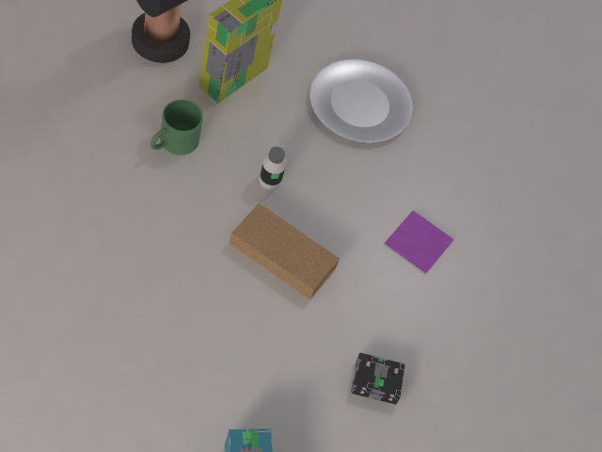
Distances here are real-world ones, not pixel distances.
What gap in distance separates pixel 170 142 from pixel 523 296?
73.5 cm

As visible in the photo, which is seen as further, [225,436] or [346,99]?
[346,99]

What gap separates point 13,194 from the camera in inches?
82.36

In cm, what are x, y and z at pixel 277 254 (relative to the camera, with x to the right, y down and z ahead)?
(-4.4, 5.3, 207.4)

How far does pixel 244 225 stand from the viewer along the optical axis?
2.095 meters

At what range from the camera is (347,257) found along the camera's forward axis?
7.020 feet

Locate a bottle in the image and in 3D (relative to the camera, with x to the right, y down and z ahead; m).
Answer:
[273, 169], at (-0.052, -0.107, 2.136)

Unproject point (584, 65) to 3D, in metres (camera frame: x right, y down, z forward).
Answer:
(0.627, -0.354, 2.502)

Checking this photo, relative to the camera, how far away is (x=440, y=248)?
2.179 m

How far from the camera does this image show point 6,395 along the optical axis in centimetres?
188.8

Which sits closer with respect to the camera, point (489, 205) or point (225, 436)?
point (225, 436)

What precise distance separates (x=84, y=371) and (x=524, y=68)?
1.171 m

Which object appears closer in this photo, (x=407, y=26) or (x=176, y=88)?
(x=176, y=88)

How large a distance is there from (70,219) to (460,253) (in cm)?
74.3

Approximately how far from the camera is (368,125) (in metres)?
2.308

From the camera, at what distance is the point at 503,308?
7.013 feet

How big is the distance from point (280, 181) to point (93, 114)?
391 mm

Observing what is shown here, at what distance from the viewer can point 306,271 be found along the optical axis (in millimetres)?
2065
